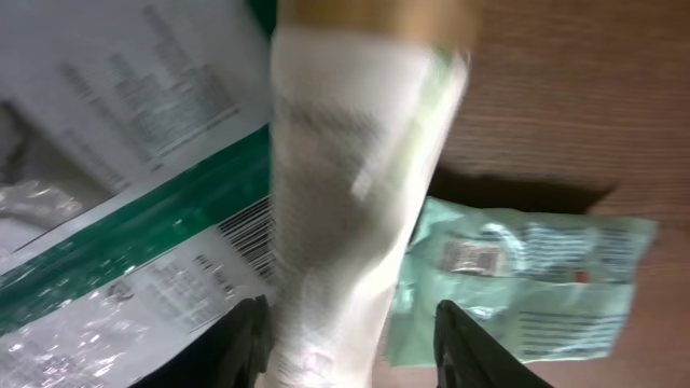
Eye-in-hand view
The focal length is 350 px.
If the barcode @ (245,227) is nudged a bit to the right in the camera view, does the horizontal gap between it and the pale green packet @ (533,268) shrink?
Yes
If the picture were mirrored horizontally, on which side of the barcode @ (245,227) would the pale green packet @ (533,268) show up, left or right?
Left
